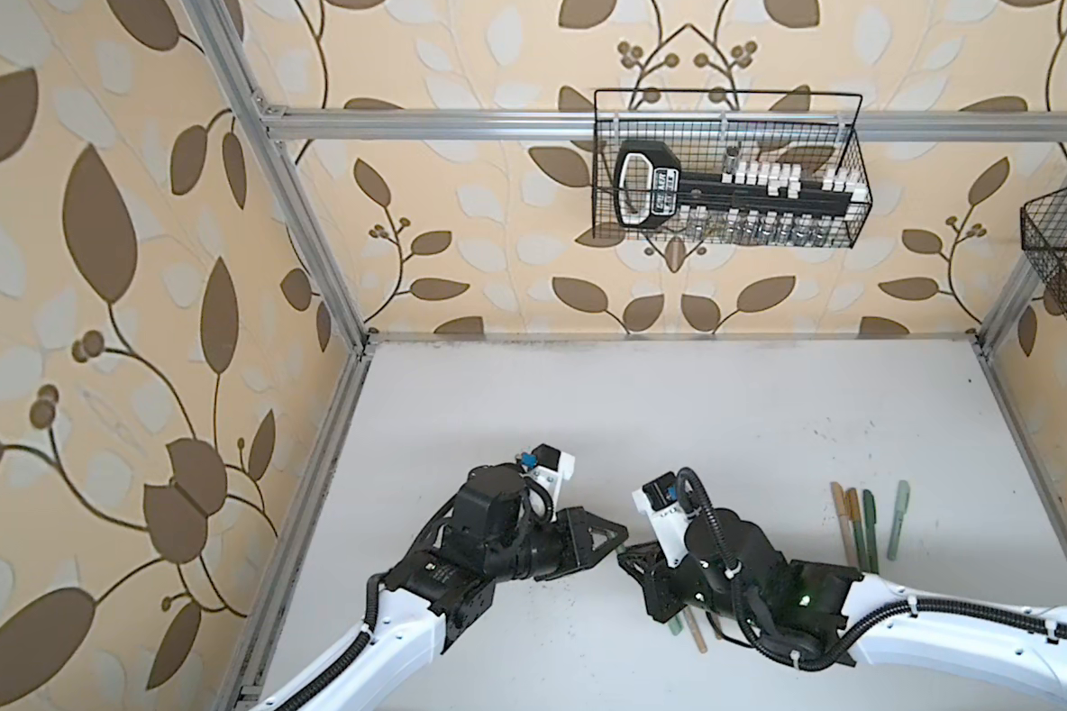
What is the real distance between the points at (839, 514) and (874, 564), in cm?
8.9
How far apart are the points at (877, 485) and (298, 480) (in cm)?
94.2
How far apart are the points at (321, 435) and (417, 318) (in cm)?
27.5
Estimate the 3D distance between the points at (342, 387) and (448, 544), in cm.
72.4
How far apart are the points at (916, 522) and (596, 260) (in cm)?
66.5
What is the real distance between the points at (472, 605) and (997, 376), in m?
1.064
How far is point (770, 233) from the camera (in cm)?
90.8
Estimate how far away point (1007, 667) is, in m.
0.475
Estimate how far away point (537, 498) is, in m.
0.718
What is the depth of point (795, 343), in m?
1.231
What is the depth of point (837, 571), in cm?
59.7
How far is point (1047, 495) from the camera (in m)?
1.071
